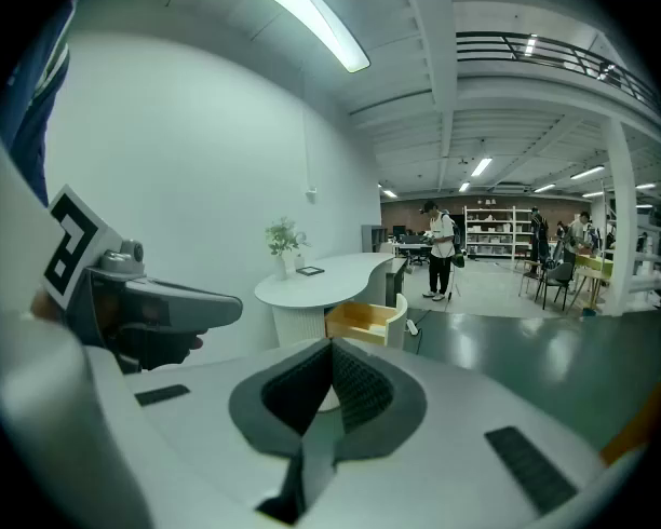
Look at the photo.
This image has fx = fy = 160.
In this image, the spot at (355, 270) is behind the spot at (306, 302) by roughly thirty-eight centimetres.
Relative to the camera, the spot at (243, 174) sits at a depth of seventy-three centimetres.
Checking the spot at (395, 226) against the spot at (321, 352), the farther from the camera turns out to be the spot at (395, 226).
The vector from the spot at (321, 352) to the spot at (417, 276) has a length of four hundred fourteen centimetres.
